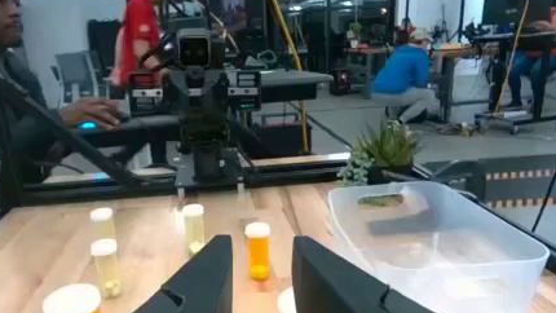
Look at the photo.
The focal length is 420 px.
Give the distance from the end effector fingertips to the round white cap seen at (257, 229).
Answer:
~36.2 cm
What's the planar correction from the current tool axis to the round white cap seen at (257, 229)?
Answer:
right by 2.3 cm and down by 16.1 cm
